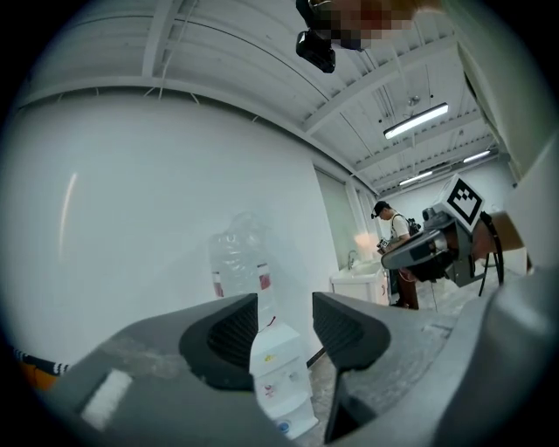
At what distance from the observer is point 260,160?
112.3 centimetres

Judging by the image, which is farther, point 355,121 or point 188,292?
point 355,121

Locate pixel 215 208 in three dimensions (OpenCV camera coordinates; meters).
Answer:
(-0.435, -0.123, 0.802)

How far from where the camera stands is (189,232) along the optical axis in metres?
0.68

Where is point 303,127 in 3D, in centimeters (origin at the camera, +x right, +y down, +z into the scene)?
(27.7, -128.9, 144.7)

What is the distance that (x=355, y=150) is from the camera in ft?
6.79

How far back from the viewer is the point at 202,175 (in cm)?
78.2

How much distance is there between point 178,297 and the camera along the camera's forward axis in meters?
0.56

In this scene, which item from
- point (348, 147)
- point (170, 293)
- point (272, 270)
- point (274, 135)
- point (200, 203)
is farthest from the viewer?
point (348, 147)

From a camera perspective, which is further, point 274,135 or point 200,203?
point 274,135

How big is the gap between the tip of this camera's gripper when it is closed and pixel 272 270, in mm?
898

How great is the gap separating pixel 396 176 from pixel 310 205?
3.32 meters

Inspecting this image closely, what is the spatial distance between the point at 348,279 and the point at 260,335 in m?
1.11

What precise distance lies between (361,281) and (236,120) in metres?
2.00

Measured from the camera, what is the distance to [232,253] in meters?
0.46

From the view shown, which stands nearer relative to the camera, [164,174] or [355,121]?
[164,174]

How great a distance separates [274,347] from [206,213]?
79.2 cm

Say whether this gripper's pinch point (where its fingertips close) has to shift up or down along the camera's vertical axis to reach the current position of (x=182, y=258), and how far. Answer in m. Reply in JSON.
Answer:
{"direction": "down", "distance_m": 0.124}

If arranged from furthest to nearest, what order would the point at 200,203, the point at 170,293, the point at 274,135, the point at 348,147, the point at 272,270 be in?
the point at 348,147
the point at 274,135
the point at 272,270
the point at 200,203
the point at 170,293

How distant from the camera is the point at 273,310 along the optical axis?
0.55m

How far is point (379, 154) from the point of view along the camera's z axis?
6.979 ft

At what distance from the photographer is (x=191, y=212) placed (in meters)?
0.70

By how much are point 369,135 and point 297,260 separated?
2288mm

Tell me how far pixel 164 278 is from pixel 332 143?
2.59 m

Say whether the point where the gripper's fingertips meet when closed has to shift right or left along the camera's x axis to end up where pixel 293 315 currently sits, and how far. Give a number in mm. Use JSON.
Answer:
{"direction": "right", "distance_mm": 92}

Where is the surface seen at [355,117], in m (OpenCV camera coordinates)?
(1.014, -1.508, 1.358)

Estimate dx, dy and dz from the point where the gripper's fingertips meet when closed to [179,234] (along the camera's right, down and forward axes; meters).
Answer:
(-0.590, -0.011, 0.529)
